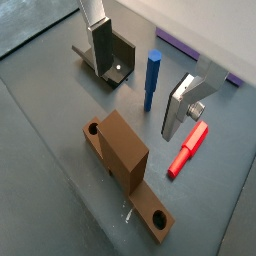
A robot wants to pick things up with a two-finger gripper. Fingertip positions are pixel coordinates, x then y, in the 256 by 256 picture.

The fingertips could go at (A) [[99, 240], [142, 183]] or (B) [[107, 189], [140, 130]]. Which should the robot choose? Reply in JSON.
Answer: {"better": "B", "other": "finger_hits_object"}

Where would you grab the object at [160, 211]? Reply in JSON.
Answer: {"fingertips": [[100, 179], [140, 130]]}

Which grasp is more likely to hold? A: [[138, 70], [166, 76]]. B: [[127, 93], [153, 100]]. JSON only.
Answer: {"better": "A", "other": "misses"}

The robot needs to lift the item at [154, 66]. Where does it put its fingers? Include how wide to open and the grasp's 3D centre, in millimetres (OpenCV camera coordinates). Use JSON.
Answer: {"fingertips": [[139, 72], [164, 77]], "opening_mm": 42, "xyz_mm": [46, -68, 267]}

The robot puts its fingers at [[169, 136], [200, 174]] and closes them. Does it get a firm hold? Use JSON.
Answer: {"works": true}

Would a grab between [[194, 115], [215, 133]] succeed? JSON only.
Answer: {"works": false, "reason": "slips"}

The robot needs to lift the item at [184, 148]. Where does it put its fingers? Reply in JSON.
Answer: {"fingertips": [[176, 140], [198, 162]]}

